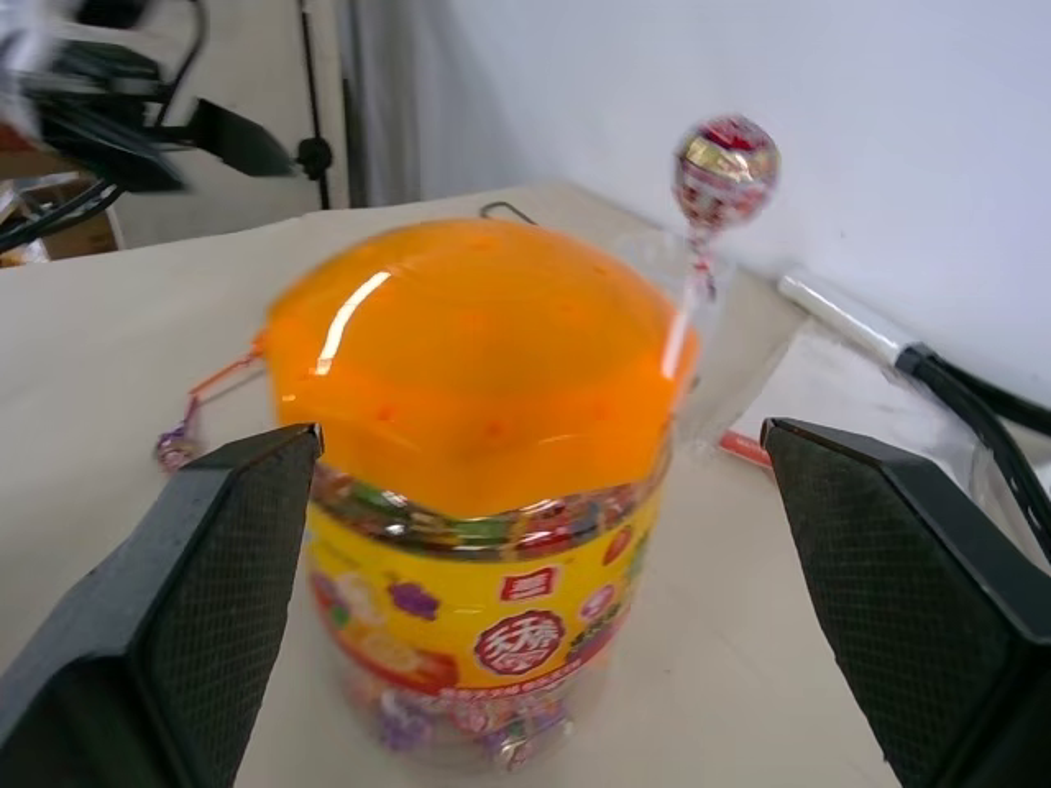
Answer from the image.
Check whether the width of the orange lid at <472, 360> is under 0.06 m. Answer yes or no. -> no
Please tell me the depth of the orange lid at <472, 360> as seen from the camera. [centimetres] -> The distance between the lens and the orange lid at <472, 360> is 17.6 cm.
